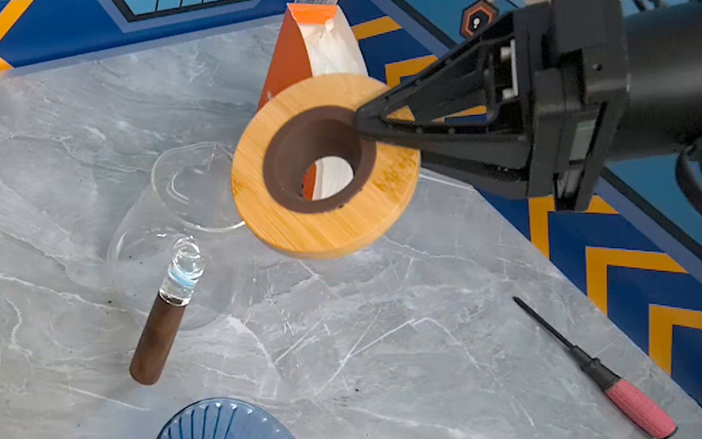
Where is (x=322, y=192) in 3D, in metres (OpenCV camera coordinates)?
(-0.019, -0.014, 0.326)

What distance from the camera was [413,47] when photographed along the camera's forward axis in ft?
2.604

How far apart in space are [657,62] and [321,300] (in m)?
0.295

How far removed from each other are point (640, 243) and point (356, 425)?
1.360 feet

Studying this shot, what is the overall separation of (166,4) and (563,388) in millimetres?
577

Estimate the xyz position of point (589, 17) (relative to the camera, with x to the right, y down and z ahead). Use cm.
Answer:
(8.3, -6.9, 24.9)

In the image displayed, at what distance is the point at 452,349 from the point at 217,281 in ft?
0.733

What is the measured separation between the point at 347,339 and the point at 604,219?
368mm

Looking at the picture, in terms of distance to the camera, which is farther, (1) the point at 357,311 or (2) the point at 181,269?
(1) the point at 357,311

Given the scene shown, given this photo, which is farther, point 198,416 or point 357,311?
point 357,311

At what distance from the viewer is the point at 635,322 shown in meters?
0.723

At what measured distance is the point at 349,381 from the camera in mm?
451

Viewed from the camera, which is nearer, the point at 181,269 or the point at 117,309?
the point at 181,269

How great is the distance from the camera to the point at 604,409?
0.568 meters

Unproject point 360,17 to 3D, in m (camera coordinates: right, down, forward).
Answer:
(0.002, -0.261, 0.826)

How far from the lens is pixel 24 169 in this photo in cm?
42.6

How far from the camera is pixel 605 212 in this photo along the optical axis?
2.335 feet

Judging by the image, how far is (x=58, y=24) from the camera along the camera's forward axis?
21.31 inches

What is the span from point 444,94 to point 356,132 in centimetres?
4.4

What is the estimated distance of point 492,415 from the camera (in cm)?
50.0

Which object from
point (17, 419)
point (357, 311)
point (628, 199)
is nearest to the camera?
point (17, 419)

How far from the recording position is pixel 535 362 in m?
0.567

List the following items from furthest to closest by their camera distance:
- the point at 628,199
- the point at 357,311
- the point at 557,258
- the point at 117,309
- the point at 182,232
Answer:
the point at 557,258 → the point at 628,199 → the point at 357,311 → the point at 182,232 → the point at 117,309
